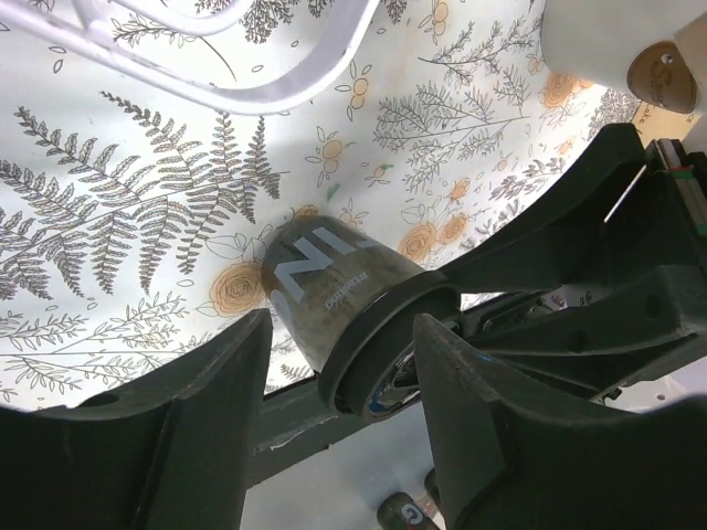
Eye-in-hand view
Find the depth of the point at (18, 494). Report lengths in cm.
4.0 centimetres

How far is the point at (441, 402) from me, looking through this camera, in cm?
10.5 centimetres

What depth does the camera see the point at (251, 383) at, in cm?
11.7 centimetres

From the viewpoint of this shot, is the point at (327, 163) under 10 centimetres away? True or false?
false

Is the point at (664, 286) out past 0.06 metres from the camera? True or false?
true

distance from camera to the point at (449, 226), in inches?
14.1 inches

